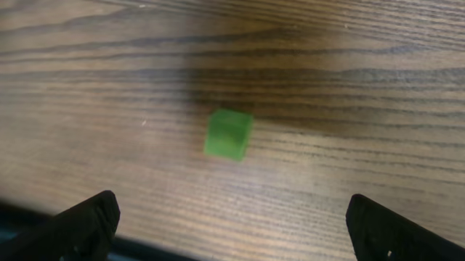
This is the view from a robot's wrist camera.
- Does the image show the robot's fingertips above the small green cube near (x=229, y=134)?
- no
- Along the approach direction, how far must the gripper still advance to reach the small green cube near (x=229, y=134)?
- 5.8 cm
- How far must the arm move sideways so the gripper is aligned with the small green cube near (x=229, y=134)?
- 0.3 cm left
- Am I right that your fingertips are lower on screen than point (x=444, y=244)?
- no
